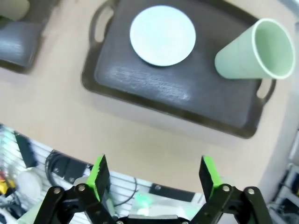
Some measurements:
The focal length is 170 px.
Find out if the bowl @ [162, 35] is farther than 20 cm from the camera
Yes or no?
yes

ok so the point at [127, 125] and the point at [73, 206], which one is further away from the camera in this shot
the point at [127, 125]

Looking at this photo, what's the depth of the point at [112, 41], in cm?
32.1 cm

